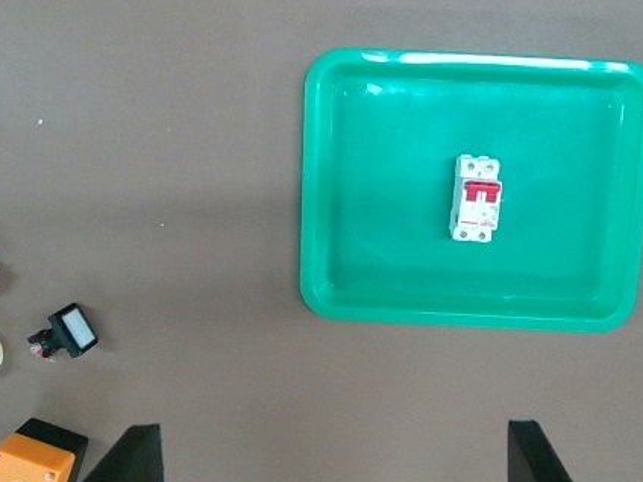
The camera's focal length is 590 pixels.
Prompt: What's the hand-relative offset to the breaker near <478, 197> in inches? Round it. Number only. Count right and up and forward as positive.
Response: [4, 1, 14]

